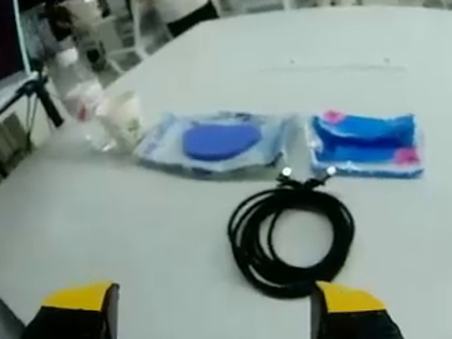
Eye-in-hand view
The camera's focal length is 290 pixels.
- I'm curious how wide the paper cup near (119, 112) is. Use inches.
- 2.2 inches
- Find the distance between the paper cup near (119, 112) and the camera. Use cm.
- 38.5 centimeters
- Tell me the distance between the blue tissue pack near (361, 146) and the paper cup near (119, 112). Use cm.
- 31.2 centimeters
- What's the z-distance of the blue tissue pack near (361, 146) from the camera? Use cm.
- 28.8 centimeters
